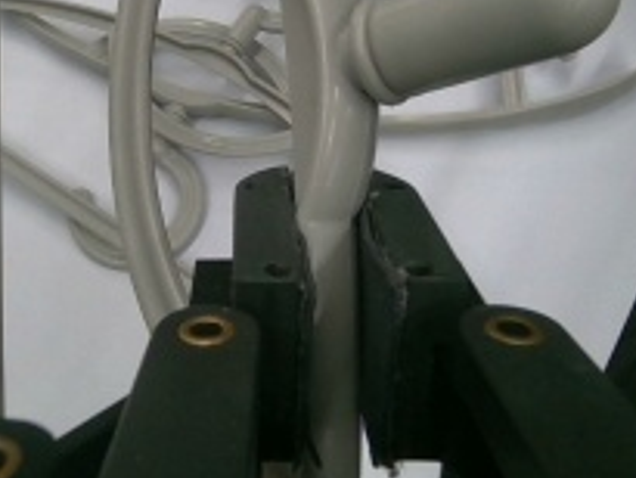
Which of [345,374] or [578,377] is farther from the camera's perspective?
[345,374]

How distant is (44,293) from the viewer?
294 mm

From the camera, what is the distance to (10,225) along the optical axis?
305 millimetres

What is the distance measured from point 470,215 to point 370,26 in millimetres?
235

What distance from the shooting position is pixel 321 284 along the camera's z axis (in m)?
0.09

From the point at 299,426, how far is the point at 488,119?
26.3 centimetres

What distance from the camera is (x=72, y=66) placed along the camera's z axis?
1.108 ft

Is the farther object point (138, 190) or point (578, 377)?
point (138, 190)

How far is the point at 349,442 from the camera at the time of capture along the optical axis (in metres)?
0.09

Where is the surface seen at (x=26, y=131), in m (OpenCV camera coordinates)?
(-0.148, -0.054, 0.324)

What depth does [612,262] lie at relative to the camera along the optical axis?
1.003ft

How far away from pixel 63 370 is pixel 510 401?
0.26 meters

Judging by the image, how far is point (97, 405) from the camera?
0.28m

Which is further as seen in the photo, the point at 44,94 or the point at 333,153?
the point at 44,94

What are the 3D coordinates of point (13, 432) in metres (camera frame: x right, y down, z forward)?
(-0.028, 0.018, 0.060)

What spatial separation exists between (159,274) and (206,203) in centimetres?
20.1

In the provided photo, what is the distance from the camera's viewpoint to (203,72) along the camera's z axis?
339 millimetres
